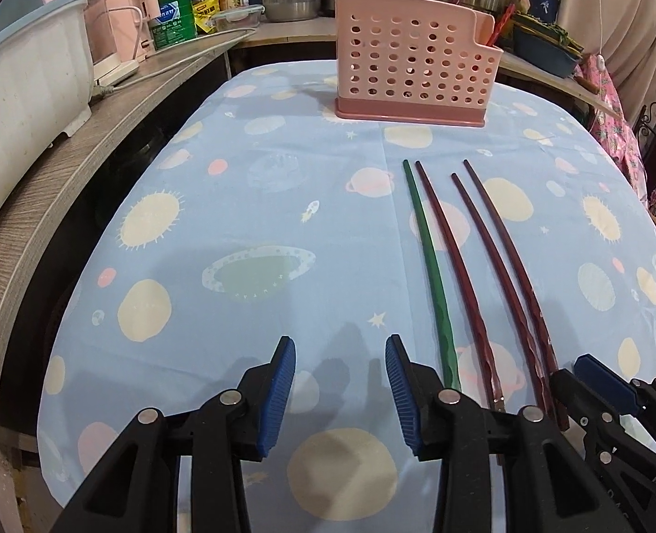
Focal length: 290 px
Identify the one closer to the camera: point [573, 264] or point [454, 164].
point [573, 264]
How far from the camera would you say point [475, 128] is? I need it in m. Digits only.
0.278
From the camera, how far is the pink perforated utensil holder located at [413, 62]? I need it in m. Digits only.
0.228
